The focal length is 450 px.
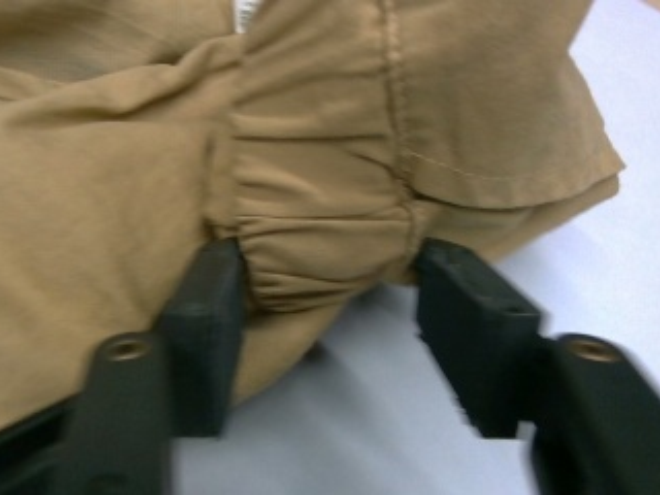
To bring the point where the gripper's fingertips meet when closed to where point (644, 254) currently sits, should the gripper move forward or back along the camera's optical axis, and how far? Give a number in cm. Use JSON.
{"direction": "forward", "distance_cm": 7.7}

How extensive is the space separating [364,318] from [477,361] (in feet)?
0.213

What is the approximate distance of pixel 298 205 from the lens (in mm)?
95

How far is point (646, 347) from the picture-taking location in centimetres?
16.8

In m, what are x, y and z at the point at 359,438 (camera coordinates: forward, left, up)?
(0.123, -0.008, -0.052)

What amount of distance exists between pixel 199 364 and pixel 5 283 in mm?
71

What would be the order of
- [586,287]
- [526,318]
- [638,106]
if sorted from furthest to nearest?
[638,106]
[586,287]
[526,318]

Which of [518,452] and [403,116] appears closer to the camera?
[403,116]

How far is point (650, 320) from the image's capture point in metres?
0.174

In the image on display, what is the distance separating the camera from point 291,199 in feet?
0.310

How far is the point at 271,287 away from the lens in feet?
0.318

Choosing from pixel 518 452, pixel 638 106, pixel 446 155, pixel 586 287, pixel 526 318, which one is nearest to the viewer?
pixel 526 318

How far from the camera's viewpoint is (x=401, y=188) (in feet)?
0.311

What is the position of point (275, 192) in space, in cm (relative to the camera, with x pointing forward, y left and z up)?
(9.5, 1.2, 1.2)

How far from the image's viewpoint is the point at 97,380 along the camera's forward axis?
60mm

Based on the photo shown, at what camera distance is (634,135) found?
0.227 meters

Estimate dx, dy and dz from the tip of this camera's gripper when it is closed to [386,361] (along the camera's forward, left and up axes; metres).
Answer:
(0.023, -0.017, -0.028)

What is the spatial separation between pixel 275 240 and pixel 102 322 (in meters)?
0.051

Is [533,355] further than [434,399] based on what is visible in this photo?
No

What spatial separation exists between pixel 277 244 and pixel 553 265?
0.403ft

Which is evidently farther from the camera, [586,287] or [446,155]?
[586,287]

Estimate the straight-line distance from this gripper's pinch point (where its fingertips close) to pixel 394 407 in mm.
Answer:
47

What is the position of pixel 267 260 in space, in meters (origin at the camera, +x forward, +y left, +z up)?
(0.095, 0.014, -0.003)

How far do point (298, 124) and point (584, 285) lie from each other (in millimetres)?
134

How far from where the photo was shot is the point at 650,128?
23.3 cm

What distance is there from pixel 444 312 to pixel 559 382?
0.025m

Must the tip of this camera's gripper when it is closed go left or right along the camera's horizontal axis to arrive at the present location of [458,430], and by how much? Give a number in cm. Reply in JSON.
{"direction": "right", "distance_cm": 3.8}
